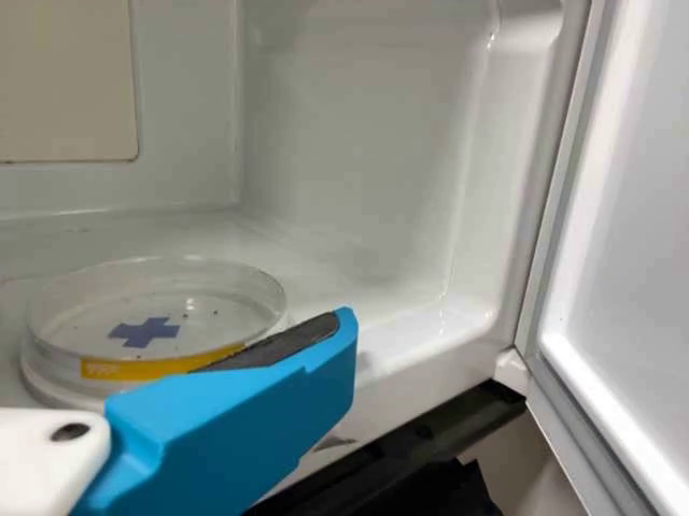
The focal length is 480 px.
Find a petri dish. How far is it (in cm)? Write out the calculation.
Pixel: (113, 327)
Endpoints: (21, 367), (255, 268)
Size in pixels = √((255 − 21)² + (367 − 268)²) = 254 px
Physical size ≈ 10.5 cm
Distance = focal length × physical size ÷ size in pixels = 480 × 10.5 ÷ 254 = 19.8 cm
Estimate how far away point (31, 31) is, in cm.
29.7
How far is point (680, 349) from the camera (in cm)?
14.6
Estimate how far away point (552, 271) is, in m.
0.210
